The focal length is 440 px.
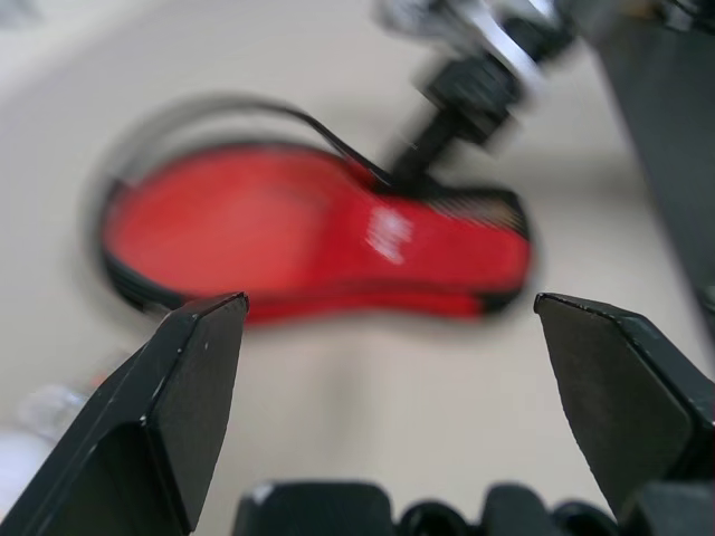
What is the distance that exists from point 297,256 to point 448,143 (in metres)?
0.115

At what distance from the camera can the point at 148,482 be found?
60 mm

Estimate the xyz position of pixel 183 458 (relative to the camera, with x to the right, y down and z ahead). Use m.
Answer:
(-0.026, 0.028, 0.065)

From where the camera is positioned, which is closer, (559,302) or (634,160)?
(559,302)

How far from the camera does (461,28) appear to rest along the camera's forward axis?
24.7cm

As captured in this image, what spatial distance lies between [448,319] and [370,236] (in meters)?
0.064

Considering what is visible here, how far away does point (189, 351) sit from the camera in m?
0.068

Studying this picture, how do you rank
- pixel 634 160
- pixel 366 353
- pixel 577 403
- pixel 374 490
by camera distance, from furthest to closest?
pixel 634 160, pixel 366 353, pixel 577 403, pixel 374 490

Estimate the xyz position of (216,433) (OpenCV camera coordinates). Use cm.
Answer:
(-2.6, 3.0, 7.9)

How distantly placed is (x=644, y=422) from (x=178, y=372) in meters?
0.071

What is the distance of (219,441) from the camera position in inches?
3.19

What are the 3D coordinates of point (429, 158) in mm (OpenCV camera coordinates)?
(45, -70, 275)

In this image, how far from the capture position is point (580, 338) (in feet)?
0.281

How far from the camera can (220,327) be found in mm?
85

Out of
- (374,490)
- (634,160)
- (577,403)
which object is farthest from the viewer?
(634,160)

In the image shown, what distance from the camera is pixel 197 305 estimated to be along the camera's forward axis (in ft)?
0.285

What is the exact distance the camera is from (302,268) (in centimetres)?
25.1

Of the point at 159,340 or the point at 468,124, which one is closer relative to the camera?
the point at 159,340

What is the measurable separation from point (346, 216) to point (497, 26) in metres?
0.134

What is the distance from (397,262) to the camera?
0.239 metres

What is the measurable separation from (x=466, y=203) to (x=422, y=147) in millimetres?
45

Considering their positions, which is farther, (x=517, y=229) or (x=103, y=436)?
(x=517, y=229)

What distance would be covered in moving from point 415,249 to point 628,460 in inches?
7.06
